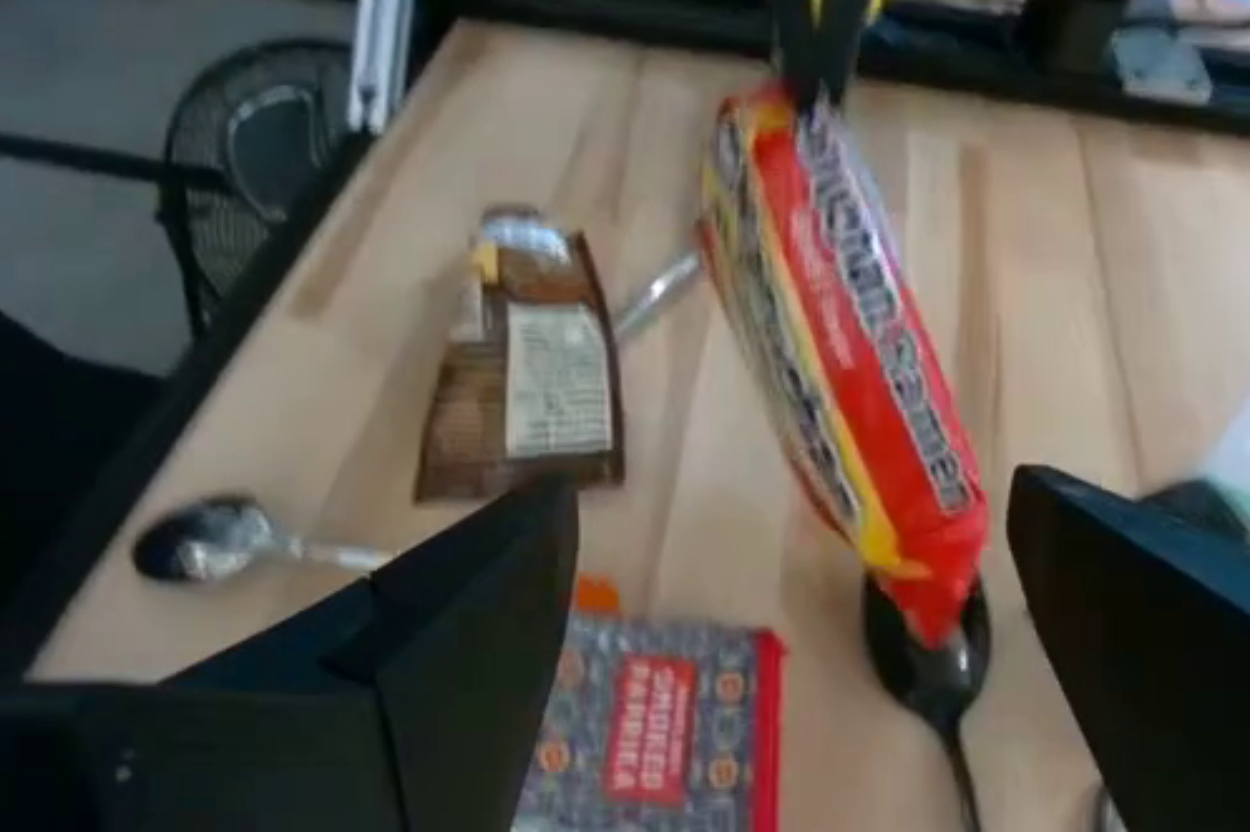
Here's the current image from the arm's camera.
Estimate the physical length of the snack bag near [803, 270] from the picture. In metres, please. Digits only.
0.119

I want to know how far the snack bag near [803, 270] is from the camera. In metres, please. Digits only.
0.165

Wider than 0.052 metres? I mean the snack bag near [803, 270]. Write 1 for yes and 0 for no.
0

